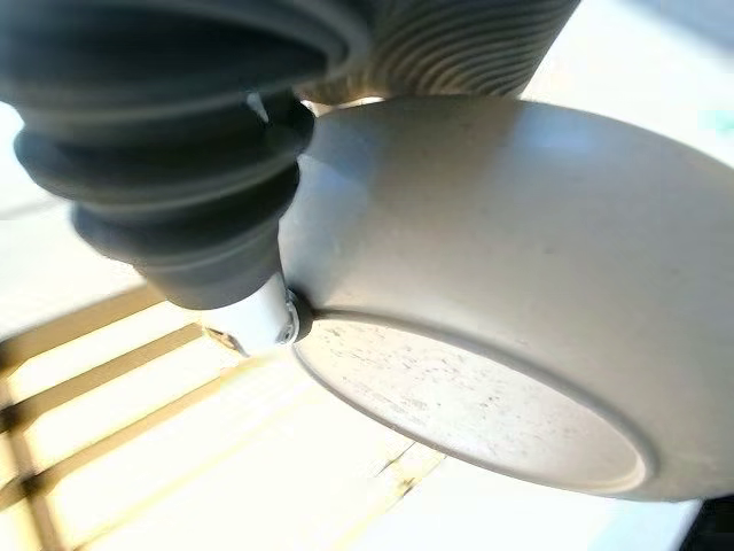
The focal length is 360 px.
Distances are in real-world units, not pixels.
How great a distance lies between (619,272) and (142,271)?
9.6 cm

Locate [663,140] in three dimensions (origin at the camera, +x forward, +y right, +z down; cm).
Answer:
(6.8, 5.8, -2.8)

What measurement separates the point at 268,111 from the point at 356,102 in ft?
0.083

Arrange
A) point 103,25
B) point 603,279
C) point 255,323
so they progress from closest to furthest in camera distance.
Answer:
point 103,25
point 603,279
point 255,323

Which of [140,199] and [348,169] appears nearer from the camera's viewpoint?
[140,199]

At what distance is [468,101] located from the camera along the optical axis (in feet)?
0.273

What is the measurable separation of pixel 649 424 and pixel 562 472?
0.054 meters

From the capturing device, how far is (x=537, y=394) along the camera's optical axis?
0.290 feet

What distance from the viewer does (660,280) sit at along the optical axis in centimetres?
6.7

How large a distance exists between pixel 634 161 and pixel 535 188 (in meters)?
0.019

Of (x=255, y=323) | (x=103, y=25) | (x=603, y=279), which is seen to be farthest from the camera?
(x=255, y=323)

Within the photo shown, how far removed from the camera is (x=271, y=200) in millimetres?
73

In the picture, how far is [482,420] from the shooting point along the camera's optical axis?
0.120 meters

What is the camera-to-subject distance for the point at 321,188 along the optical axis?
8.6 cm

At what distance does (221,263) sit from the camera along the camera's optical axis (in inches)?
3.08

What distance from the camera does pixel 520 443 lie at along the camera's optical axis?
119mm

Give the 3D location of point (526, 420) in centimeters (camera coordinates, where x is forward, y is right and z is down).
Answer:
(10.3, 5.0, 3.6)

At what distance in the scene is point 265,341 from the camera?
0.341ft

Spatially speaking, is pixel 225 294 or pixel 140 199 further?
pixel 225 294

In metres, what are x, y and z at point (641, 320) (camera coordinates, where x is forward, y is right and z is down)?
(0.068, 0.054, 0.005)

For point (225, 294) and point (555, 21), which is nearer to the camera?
point (555, 21)

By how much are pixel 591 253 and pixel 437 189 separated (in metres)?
0.030

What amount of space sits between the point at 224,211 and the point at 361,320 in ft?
0.148
